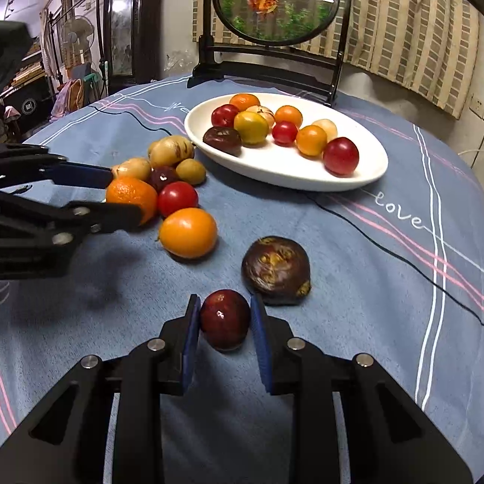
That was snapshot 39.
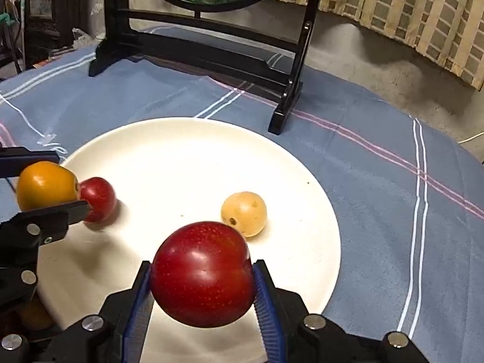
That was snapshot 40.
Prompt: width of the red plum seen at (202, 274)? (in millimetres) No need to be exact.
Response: 38

